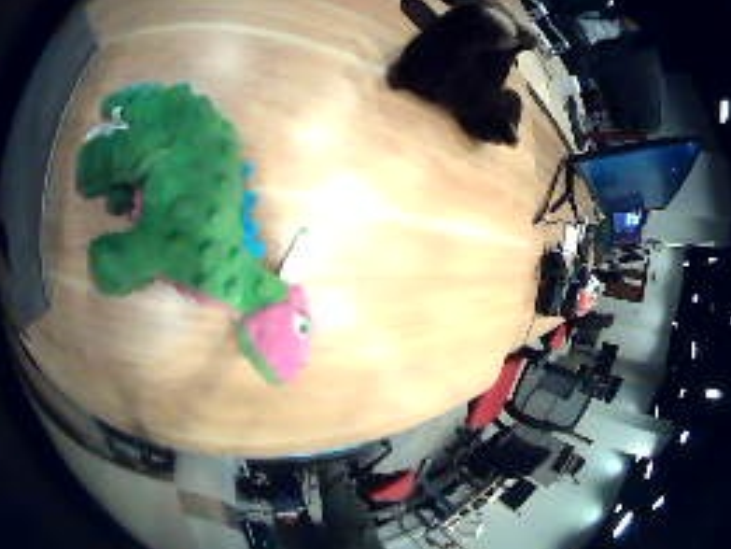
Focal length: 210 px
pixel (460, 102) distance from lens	7.2 in.
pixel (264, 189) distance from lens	6.1 in.
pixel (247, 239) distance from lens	5.6 in.
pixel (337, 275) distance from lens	7.9 in.
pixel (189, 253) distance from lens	3.9 in.
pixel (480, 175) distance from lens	9.9 in.
